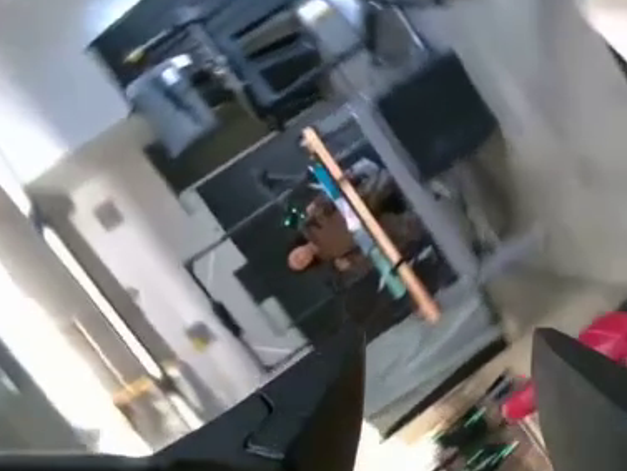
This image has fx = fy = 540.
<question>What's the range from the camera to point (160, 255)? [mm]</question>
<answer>3652 mm or so.</answer>
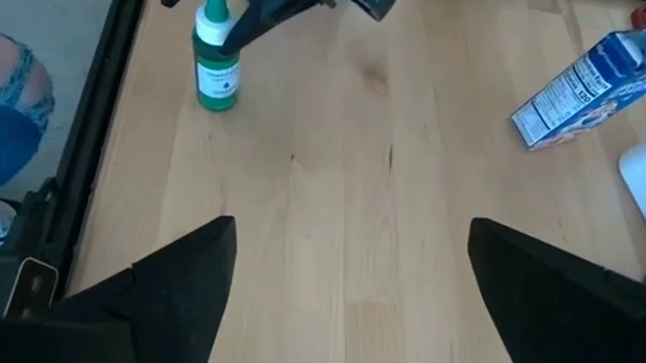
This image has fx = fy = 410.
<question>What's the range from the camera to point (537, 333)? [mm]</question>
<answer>80 mm or so.</answer>
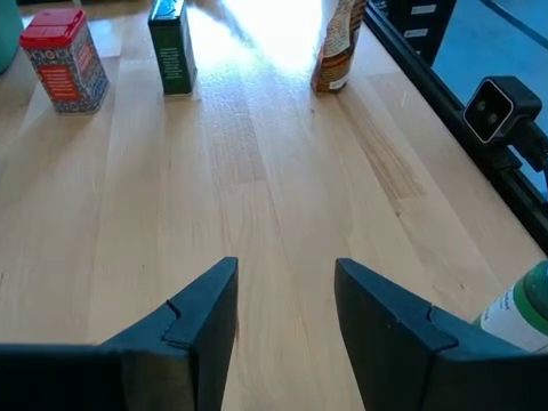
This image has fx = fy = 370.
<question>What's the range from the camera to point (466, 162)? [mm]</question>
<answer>344 mm or so.</answer>
